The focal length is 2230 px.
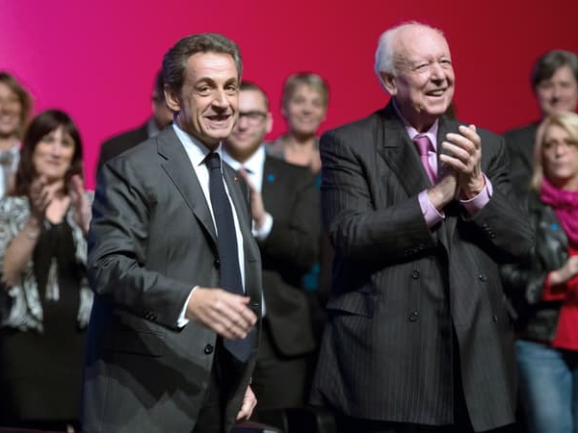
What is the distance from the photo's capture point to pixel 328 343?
5.69 m

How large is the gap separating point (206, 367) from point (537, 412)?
2637 millimetres

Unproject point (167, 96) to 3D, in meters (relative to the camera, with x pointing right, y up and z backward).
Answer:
(-0.27, 0.27, -5.00)

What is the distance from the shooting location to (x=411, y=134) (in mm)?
5653

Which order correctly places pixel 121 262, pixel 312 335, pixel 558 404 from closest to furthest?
pixel 121 262
pixel 558 404
pixel 312 335

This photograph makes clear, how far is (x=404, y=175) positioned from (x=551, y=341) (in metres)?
1.84

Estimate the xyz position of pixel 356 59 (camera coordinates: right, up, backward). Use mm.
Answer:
(350, 813, -11522)

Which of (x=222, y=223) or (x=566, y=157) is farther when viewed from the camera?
(x=566, y=157)

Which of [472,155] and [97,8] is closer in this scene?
[472,155]

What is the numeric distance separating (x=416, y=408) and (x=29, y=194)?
9.00 feet

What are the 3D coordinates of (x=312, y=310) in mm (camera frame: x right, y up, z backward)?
(90, -360, -8549)

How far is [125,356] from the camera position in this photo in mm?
4644

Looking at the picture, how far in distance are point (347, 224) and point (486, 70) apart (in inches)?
252

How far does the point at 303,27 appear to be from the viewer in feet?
37.4

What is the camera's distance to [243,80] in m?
9.62

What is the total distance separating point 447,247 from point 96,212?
3.60 ft

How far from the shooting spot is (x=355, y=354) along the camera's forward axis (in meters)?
5.53

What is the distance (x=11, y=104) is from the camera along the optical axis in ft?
31.4

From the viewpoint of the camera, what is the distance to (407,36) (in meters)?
5.58

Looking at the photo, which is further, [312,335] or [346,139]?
[312,335]

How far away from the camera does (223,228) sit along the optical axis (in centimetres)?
481

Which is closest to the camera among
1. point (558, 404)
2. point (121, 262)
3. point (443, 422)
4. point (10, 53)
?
point (121, 262)

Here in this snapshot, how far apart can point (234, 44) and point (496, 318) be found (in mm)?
1039
